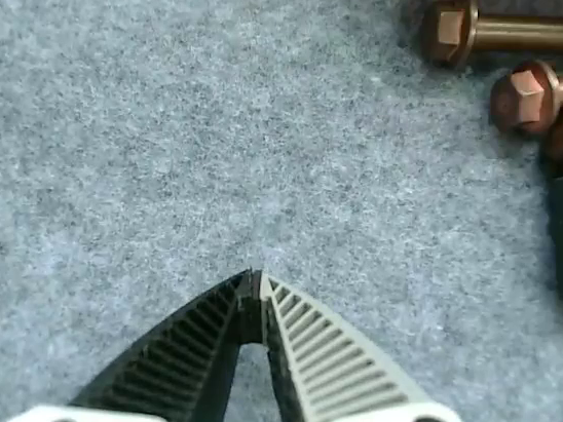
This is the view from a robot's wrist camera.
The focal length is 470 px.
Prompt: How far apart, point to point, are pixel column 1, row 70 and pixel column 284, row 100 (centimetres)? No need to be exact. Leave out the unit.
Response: 8

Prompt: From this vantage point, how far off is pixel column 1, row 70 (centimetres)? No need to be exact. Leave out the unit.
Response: 14

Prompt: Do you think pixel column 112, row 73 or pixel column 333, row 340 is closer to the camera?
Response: pixel column 333, row 340

